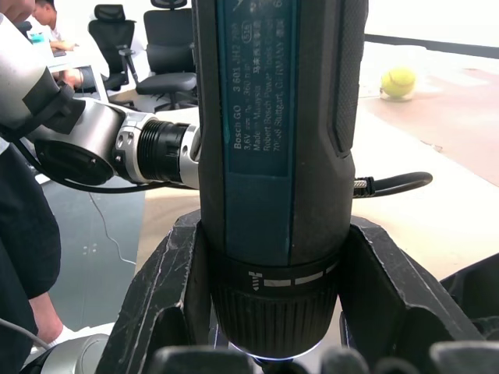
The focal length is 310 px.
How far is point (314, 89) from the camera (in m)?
0.059
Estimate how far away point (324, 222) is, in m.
0.068
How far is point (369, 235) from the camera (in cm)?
7.3
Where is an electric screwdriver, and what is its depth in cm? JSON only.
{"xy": [279, 60], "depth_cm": 5.8}
